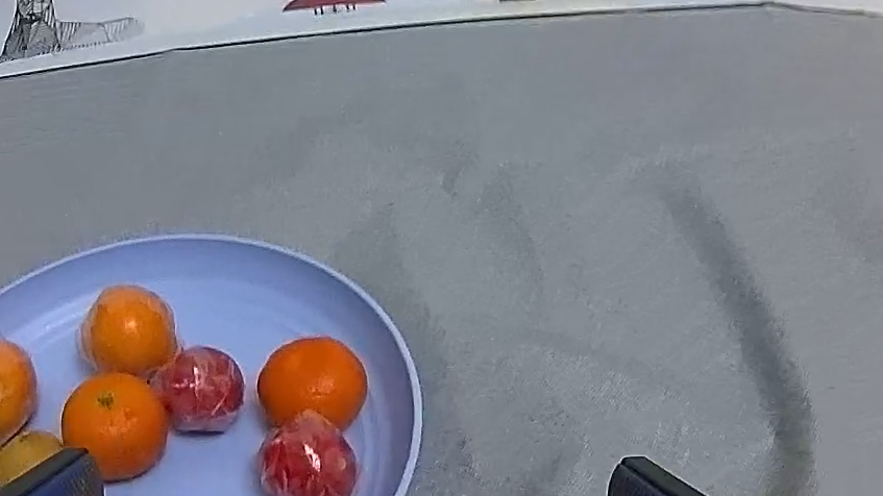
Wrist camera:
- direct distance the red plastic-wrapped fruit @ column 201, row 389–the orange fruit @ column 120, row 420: 3.2 cm
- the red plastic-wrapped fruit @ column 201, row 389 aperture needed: 3.0 cm
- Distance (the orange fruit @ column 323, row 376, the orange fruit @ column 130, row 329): 7.8 cm
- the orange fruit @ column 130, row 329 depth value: 28.8 cm
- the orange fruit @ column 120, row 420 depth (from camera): 25.6 cm
